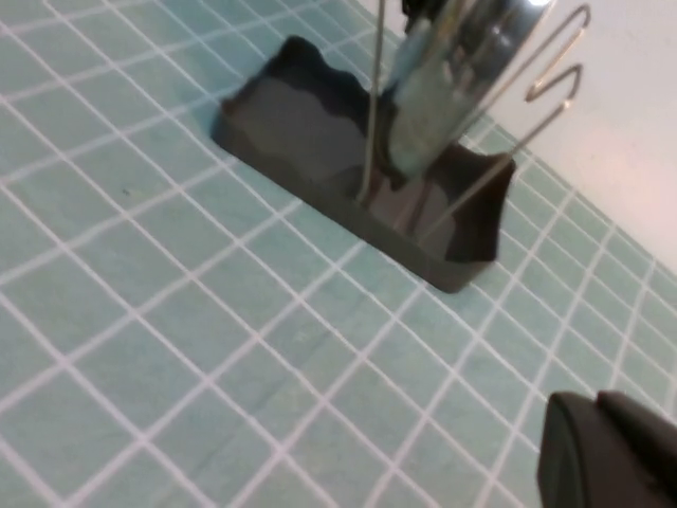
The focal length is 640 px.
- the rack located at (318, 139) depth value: 47 centimetres
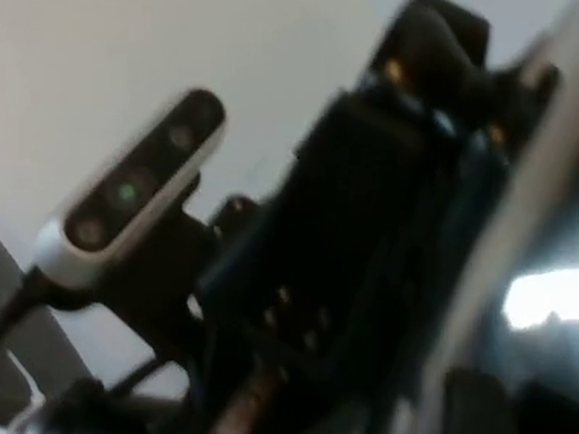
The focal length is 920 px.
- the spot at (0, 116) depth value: 99 centimetres
